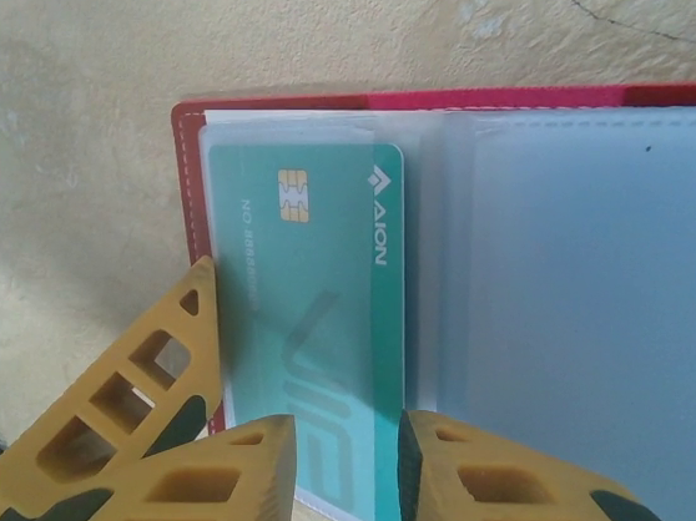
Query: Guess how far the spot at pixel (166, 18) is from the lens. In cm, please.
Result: The spot at pixel (166, 18) sits about 12.1 cm away.
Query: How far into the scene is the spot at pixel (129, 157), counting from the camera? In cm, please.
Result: It's roughly 14.4 cm from the lens.
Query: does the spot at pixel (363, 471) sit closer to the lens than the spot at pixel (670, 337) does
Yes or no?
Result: no
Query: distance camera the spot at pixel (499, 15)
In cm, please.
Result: I'd estimate 8.1 cm.
